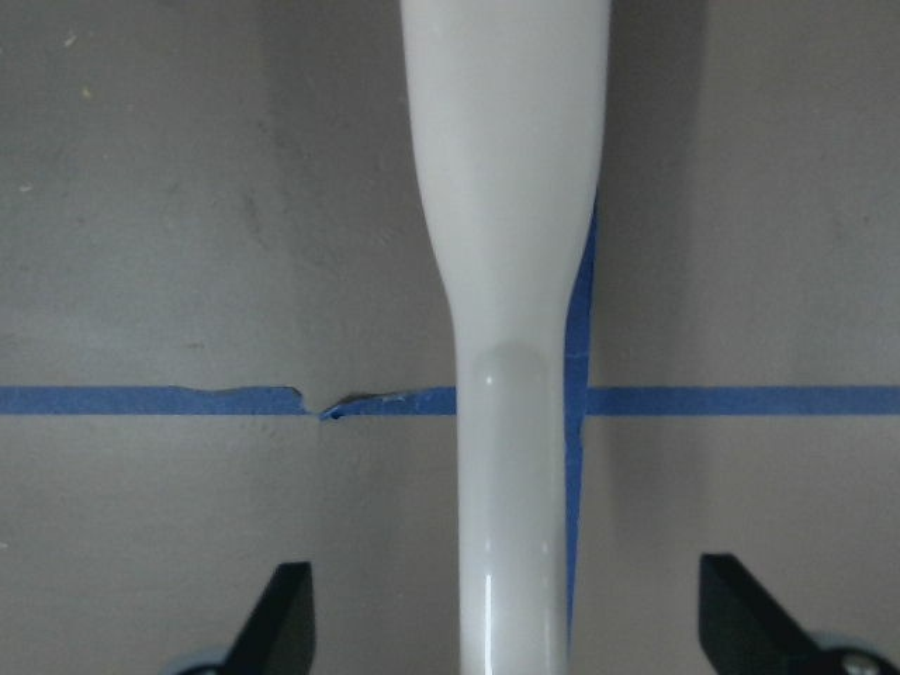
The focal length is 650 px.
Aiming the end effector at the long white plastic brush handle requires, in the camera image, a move up.
